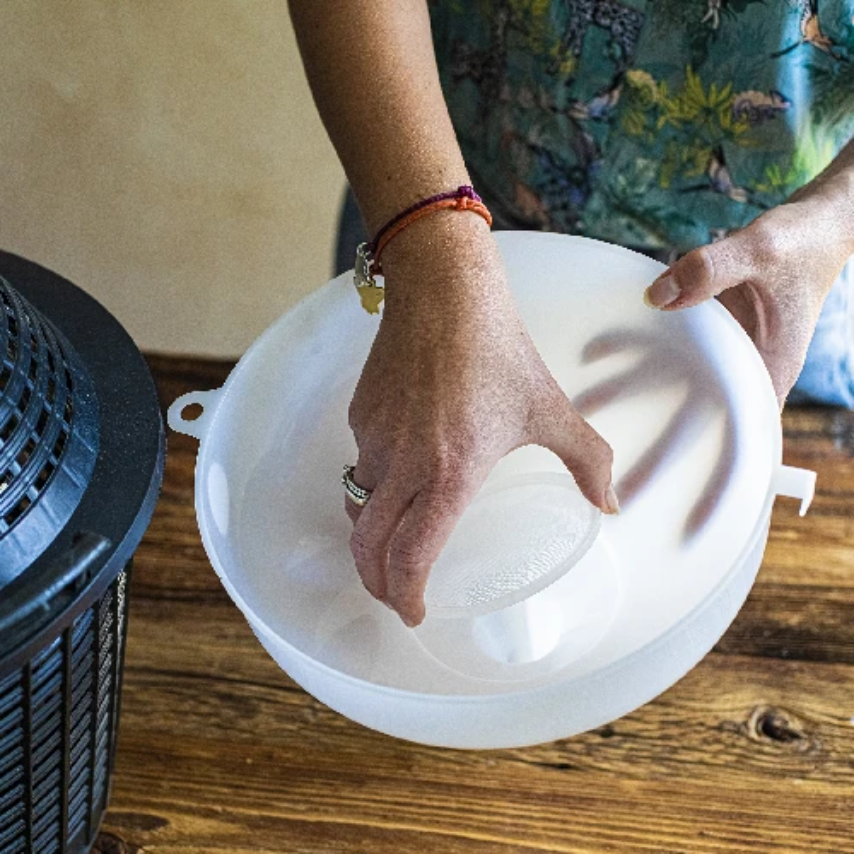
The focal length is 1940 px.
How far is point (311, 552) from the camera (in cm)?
76.9
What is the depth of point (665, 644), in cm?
65.8
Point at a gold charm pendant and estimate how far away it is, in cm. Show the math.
Pixel: (366, 280)
Edge pixels: (359, 245), (374, 313)
Size in the image = √((374 - 359)² + (313 - 245)²) = 70 px
True size ≈ 2.8 cm
Depth = focal length · true size / size in the image = 1940 · 2.8 / 70 = 77.6 cm
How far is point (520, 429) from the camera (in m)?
0.710
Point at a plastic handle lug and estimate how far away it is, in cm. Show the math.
Pixel: (193, 422)
Edge pixels: (173, 429), (221, 390)
Size in the image = √((221 - 173)² + (429 - 390)²) = 62 px
True size ≈ 2.4 cm
Depth = focal length · true size / size in the image = 1940 · 2.4 / 62 = 75.1 cm
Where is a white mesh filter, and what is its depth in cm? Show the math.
Pixel: (511, 545)
Edge pixels: (426, 607), (581, 494)
Size in the image = √((581 - 426)² + (607 - 494)²) = 192 px
True size ≈ 7.7 cm
Depth = focal length · true size / size in the image = 1940 · 7.7 / 192 = 77.8 cm
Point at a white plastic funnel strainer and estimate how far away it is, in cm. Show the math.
Pixel: (569, 622)
Edge pixels: (216, 561), (810, 473)
Size in the image = √((810 - 216)² + (561 - 473)²) = 600 px
True size ≈ 23.5 cm
Depth = focal length · true size / size in the image = 1940 · 23.5 / 600 = 76.0 cm
